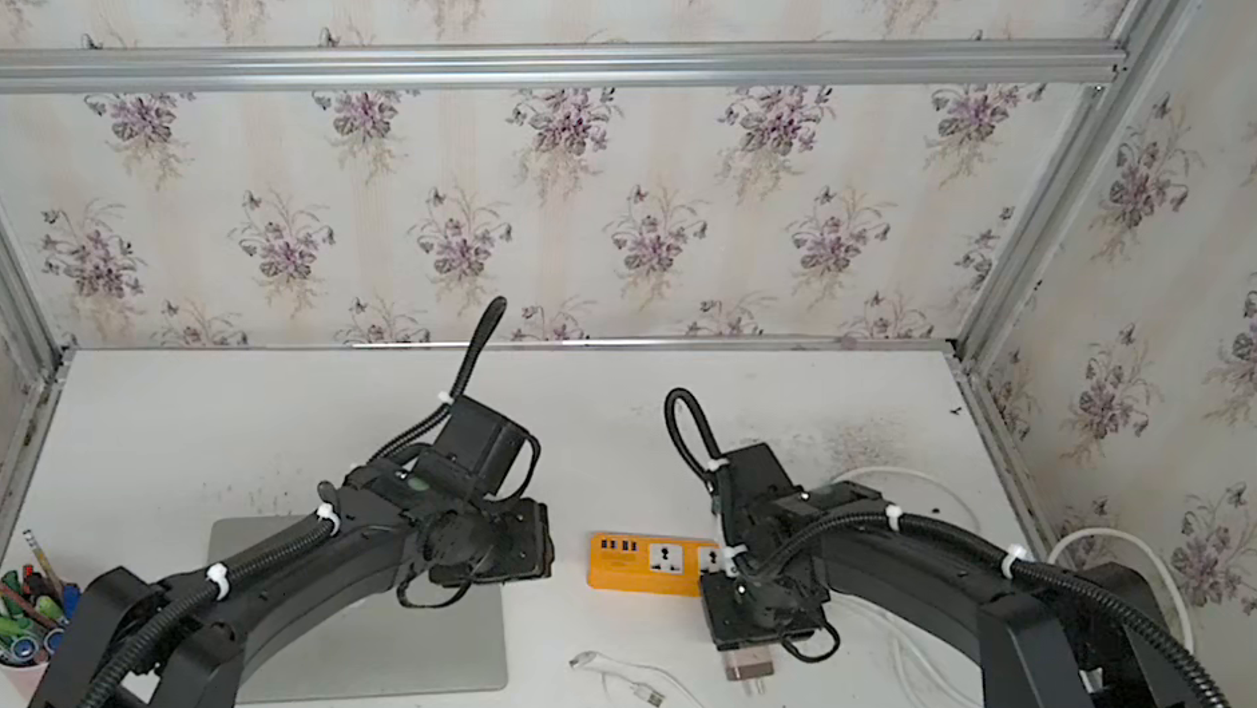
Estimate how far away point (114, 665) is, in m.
0.541
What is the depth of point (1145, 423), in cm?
98.3
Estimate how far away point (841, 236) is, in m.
1.165
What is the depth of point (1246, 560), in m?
0.859
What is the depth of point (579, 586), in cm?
101.1
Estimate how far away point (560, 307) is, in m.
1.228
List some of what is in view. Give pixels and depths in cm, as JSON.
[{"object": "silver closed laptop", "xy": [459, 648], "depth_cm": 95.7}, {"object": "pink pen cup", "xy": [20, 616], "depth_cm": 86.8}]
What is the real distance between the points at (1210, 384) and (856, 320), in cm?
41.5
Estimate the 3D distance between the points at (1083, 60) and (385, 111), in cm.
69.8
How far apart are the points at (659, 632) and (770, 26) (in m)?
0.618
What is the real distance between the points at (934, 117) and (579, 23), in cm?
39.9
